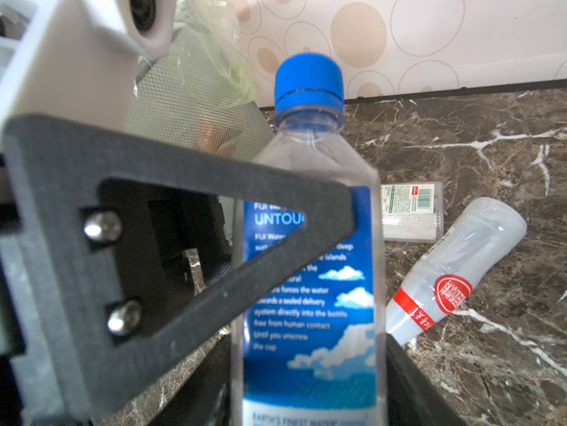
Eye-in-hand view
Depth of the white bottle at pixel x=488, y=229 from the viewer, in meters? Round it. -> I'd say 0.24 m.
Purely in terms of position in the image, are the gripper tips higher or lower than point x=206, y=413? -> The gripper tips are higher in the image.
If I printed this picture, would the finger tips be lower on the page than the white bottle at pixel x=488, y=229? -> Yes.
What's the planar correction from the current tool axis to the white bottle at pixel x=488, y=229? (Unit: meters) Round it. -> Move 0.18 m right and 0.03 m down.
